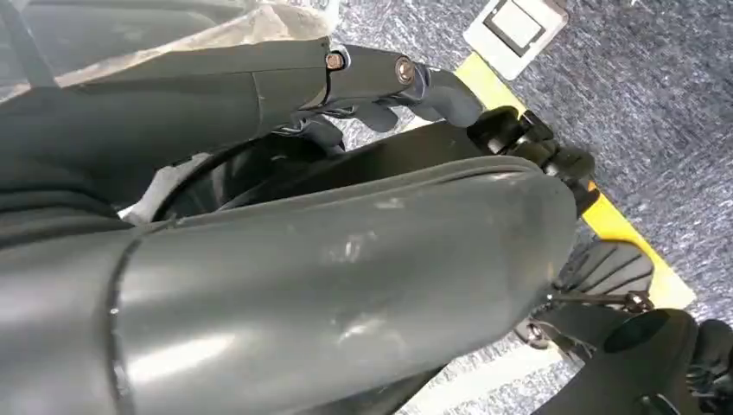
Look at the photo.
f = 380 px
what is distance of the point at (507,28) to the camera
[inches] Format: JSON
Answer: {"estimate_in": 15.6}
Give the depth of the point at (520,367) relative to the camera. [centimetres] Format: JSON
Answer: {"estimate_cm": 41.8}
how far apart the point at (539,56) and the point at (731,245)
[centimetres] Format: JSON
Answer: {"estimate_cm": 24.1}
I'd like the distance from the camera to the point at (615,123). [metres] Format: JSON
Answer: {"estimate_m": 0.356}
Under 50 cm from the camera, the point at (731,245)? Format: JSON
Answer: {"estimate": true}
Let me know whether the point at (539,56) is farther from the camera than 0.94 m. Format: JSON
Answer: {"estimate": false}
